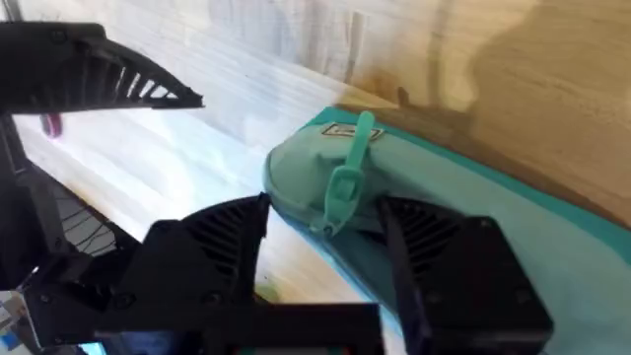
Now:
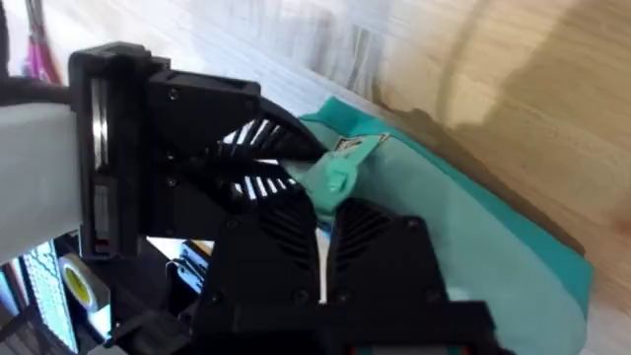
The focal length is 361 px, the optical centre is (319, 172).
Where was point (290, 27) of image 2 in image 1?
[274, 21]
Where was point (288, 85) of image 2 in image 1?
[281, 85]
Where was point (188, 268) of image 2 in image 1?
hidden
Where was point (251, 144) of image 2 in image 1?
moved
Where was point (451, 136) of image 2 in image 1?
[466, 123]
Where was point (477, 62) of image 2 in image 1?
[491, 35]
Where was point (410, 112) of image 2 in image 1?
[419, 101]
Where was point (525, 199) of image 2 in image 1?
[563, 188]
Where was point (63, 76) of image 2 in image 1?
hidden
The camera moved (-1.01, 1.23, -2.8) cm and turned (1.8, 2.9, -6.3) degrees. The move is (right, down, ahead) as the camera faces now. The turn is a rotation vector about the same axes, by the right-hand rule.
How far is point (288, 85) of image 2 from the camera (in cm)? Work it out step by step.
In image 1: (281, 85)
Lens distortion: small
Corrected for the turn = (281, 85) rotated by (-1.8, -2.9, 6.3) degrees = (272, 92)
Shift in x = 272 − 288 = -16 px
Pixels from centre = 272 − 319 = -47 px
Depth = (focal length × move right − pixels from centre × move ahead) / shift = (361 × (-1.01) − (-47) × (-2.8)) / (-16) = (-364.61 − 131.6) / (-16) = -496.21 / (-16) = 31.0 cm
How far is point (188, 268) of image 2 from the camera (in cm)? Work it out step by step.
In image 1: hidden, so can't triangulate
Depth by eye ≈ 48.7 cm
